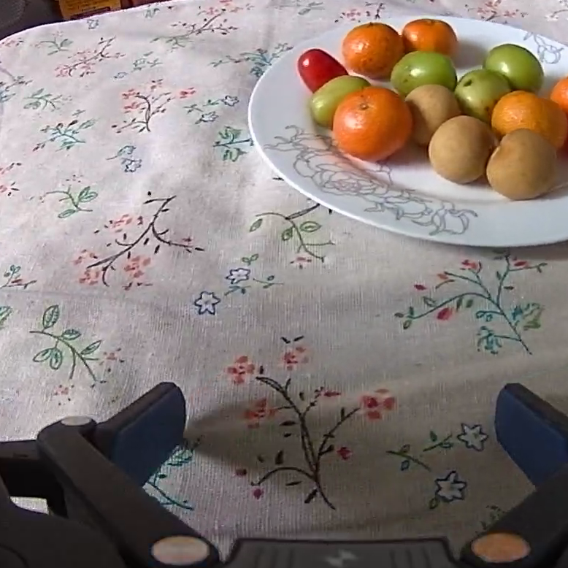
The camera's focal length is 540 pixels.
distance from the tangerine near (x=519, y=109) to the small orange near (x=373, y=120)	64 mm
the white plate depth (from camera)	215 mm
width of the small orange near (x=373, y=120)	34 mm
